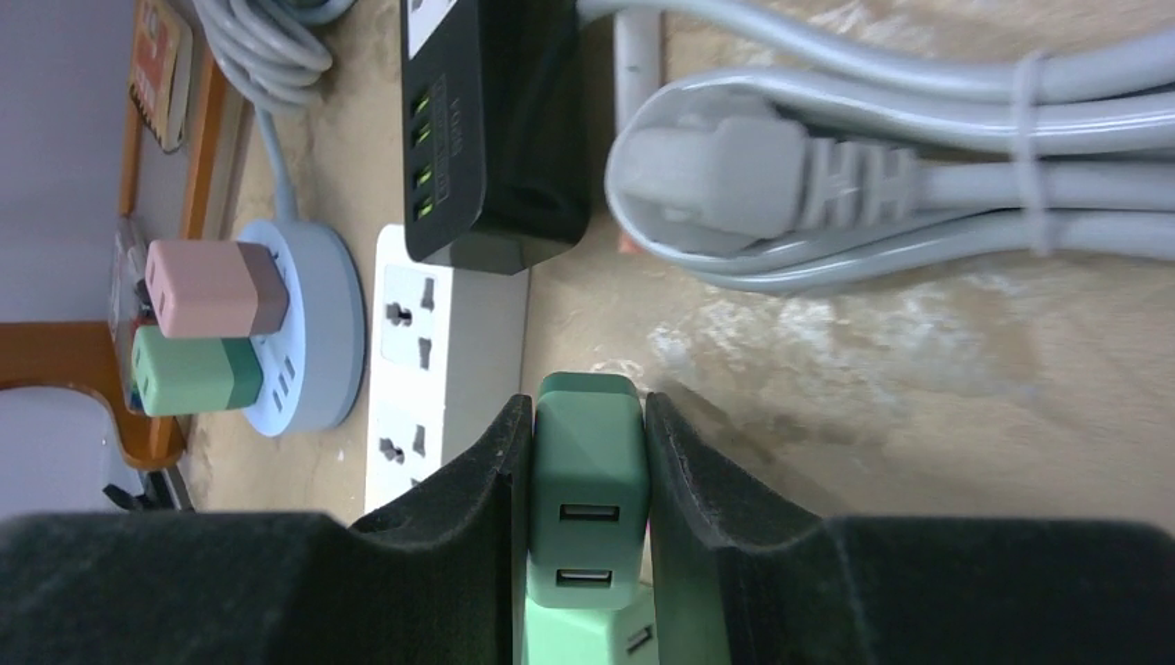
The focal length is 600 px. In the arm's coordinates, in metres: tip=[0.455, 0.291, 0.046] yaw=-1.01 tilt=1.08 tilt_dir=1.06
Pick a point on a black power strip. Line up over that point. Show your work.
Black power strip: at (495, 144)
Where the gripper would land: (663, 394)
Error right in the image ≈ -0.011 m
Error up in the image ≈ 0.061 m
Image right, in the arm's axes = (cos(yaw), sin(yaw)) = (cos(-1.01), sin(-1.01)) = (0.532, -0.847)
Image up, in the arm's axes = (-sin(yaw), cos(yaw)) = (0.847, 0.532)
Move = error right · image right + error up · image up = -0.011 · (0.532, -0.847) + 0.061 · (0.847, 0.532) = (0.046, 0.042) m
Goal = tip + move = (0.455, 0.291) + (0.046, 0.042) = (0.501, 0.333) m
Distance to move = √(0.046² + 0.042²) = 0.062 m
Lined up already (within 0.02 m)? 0.062 ≥ 0.02, so no
